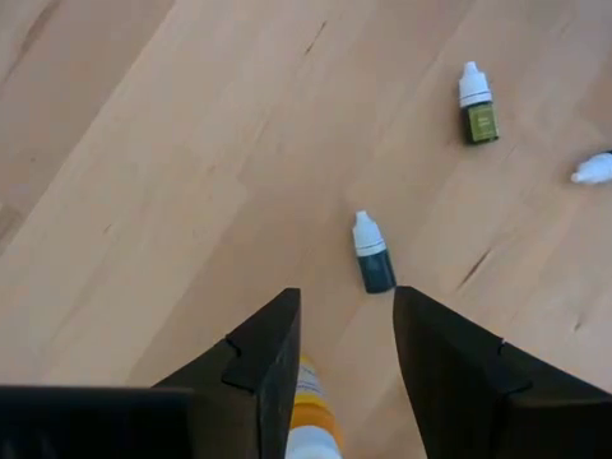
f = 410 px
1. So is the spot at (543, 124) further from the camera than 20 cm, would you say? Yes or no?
yes
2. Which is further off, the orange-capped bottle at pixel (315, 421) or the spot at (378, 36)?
spot at (378, 36)
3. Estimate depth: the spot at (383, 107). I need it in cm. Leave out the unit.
26.6
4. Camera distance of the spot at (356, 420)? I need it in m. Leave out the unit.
0.270
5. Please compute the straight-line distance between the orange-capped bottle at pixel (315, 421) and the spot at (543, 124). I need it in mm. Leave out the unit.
252
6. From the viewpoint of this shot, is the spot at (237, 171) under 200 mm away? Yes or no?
no
